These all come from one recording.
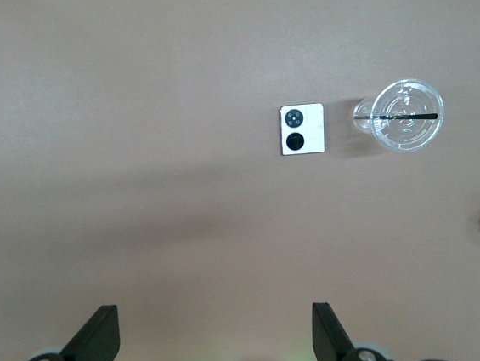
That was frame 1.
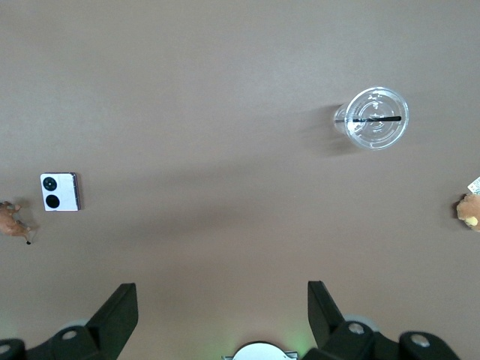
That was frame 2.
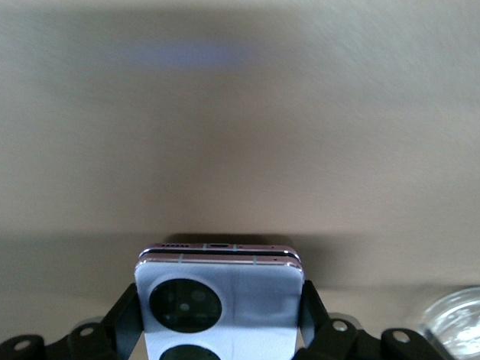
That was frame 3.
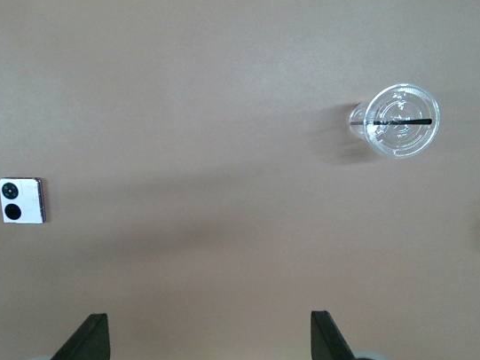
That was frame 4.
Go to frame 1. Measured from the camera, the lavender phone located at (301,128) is 58.6 centimeters away.
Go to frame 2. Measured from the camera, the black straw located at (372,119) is 45.8 centimeters away.
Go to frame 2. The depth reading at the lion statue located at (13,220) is 63.4 centimeters.
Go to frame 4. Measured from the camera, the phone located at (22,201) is 61.7 centimeters away.
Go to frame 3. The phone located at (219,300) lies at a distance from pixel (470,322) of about 13.2 centimeters.
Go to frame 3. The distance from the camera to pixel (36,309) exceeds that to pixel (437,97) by 4.7 centimeters.
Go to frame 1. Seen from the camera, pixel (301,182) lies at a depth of 60.8 centimeters.
